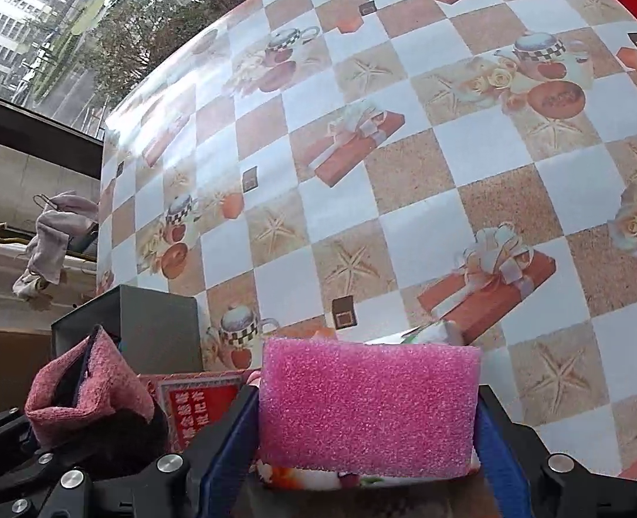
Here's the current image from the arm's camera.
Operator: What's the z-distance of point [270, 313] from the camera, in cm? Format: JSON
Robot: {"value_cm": 32.0}
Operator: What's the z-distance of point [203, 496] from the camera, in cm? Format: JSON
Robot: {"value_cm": 6.4}
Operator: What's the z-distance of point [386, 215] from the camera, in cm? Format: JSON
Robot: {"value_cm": 28.5}
